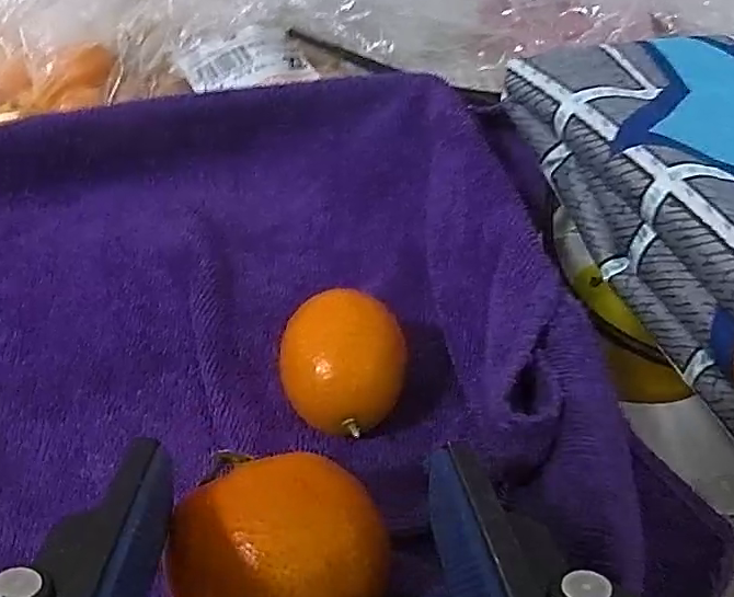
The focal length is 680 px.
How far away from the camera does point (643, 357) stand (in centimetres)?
19.0

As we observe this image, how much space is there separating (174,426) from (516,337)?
3.57 inches

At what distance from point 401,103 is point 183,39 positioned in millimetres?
109

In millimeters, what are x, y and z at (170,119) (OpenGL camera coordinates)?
(-75, 69, -246)

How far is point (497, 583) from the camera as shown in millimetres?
78

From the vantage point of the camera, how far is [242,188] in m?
0.247

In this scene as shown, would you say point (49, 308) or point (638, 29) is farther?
point (638, 29)

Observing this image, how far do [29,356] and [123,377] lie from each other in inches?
1.41

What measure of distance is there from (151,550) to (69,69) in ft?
0.878

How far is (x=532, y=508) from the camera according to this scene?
0.134m

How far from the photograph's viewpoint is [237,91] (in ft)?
0.806

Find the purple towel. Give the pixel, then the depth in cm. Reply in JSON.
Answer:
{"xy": [92, 240], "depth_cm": 23.4}

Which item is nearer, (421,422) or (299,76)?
(421,422)

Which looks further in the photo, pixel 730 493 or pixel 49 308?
pixel 49 308

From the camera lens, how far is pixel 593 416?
13.2 centimetres

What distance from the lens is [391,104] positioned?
0.241 m

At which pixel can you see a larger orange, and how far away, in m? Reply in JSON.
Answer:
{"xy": [278, 548], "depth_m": 0.107}

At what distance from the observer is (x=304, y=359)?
15.8 cm

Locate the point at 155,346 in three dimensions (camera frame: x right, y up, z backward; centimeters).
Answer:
(-6.3, -1.5, -19.3)
